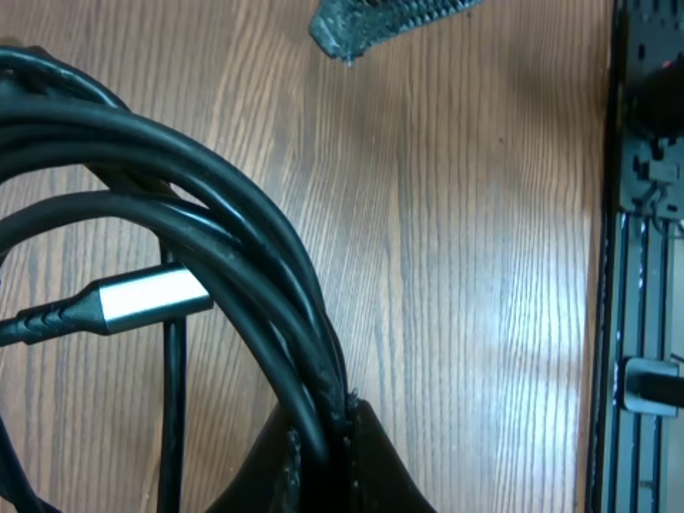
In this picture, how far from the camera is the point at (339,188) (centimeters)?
Around 40.8 cm.
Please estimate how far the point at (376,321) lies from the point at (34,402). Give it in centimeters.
Somewhere around 27.8 cm.
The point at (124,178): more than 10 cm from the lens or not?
No
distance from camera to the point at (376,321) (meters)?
Maybe 0.399 m.
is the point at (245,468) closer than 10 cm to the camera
Yes
